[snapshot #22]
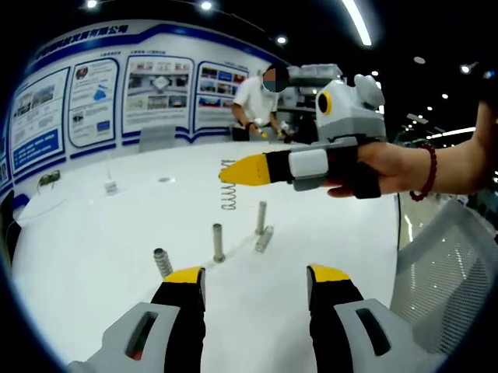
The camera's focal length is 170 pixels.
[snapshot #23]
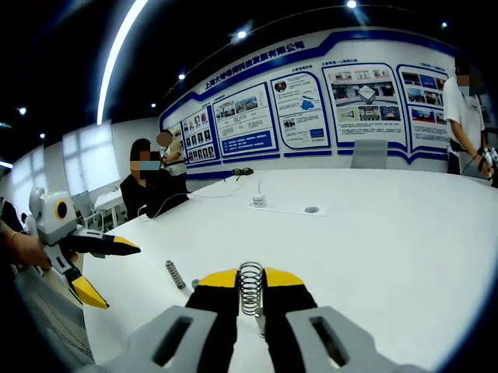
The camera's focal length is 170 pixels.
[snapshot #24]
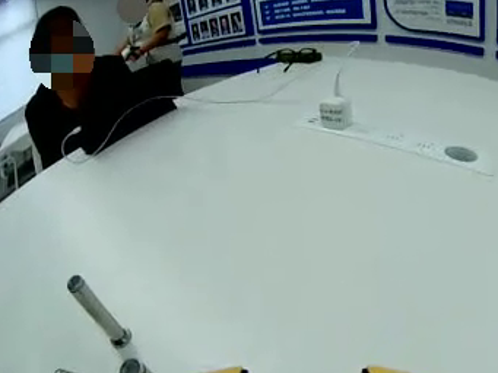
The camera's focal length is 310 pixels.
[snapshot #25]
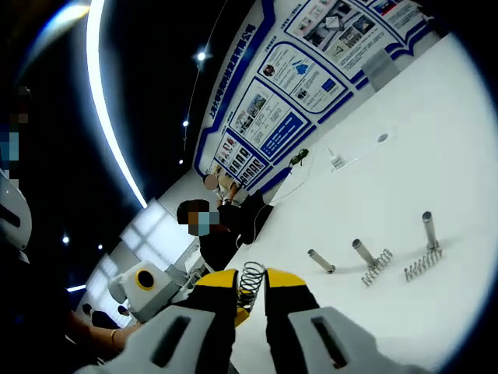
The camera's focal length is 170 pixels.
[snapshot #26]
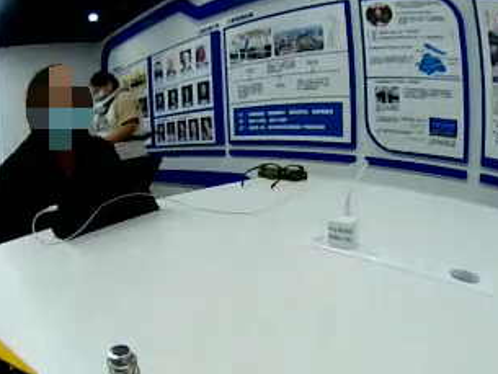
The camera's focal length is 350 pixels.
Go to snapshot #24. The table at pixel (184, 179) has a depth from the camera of 14.1 in.
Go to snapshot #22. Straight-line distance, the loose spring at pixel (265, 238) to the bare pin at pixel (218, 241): 3.3 in.
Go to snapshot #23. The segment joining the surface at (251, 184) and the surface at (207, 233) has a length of 18.6 in.
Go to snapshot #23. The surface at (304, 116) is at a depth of 74.7 in.
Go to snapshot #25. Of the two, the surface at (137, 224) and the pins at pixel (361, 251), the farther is the surface at (137, 224).
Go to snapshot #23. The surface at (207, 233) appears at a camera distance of 16.3 in.
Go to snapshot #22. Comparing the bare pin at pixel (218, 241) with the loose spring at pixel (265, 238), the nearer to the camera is the bare pin.
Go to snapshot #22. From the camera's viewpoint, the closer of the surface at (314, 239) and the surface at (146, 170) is the surface at (314, 239).
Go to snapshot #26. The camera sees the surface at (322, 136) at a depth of 94.7 in.
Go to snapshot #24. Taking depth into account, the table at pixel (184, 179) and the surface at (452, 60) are 77.5 in apart.
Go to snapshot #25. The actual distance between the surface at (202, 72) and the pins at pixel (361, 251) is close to 125.7 in.
